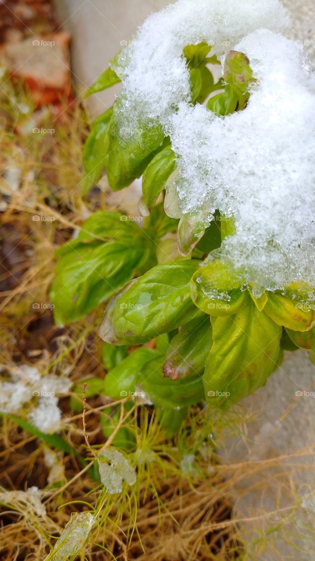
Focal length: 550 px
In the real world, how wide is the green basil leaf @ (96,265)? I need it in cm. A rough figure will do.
Just about 4cm.
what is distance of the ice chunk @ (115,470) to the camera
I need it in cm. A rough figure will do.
Its depth is about 28cm.
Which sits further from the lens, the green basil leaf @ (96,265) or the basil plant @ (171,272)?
The green basil leaf is more distant.
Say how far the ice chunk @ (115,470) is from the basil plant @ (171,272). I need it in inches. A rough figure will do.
4in or so.
